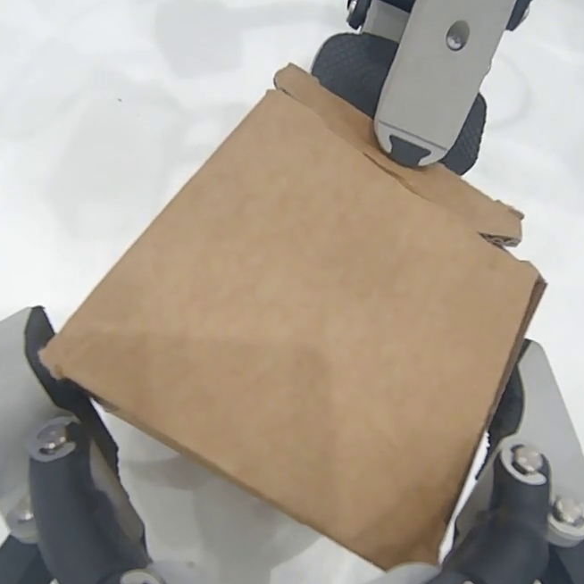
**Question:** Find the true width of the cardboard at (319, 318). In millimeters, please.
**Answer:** The physical width of the cardboard at (319, 318) comes out to 88 mm.

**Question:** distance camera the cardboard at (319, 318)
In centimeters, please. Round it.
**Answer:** From the lens, the cardboard at (319, 318) is about 10 cm away.

